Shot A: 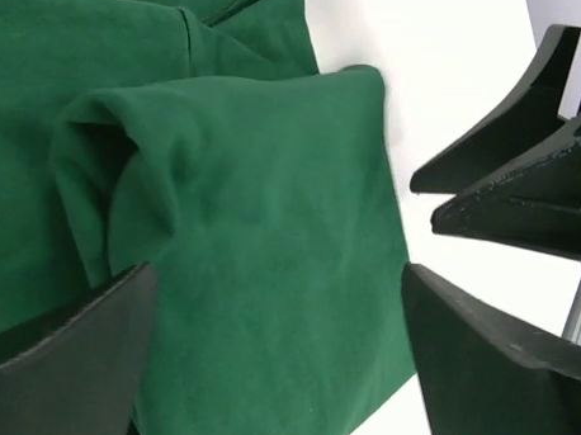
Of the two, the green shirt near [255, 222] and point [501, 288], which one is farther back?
My answer is point [501, 288].
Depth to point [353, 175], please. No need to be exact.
The depth is 257 mm.
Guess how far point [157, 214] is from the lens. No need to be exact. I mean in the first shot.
It's 151 mm away.
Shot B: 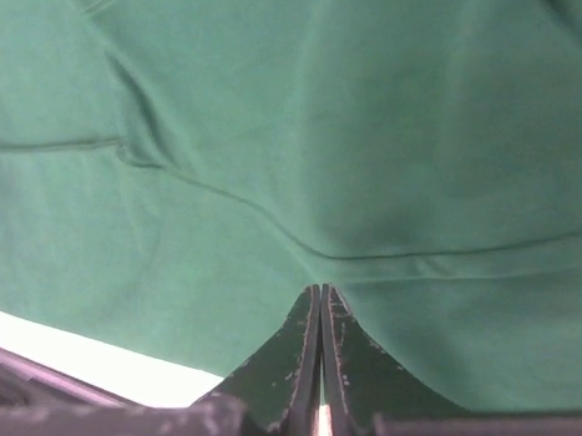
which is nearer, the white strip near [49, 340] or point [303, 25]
It looks like point [303, 25] is nearer.
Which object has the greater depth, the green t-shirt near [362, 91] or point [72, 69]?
Point [72, 69], it's more distant.
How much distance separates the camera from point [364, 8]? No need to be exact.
Estimated at 161 mm.
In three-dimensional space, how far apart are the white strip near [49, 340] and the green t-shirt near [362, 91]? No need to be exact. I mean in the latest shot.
Best guess: 351 mm.
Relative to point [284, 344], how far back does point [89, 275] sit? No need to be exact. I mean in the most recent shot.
It's 233 mm farther away.
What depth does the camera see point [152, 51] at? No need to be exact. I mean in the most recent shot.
It's 224 mm away.
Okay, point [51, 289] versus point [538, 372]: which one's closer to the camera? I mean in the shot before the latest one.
Point [538, 372] is nearer.
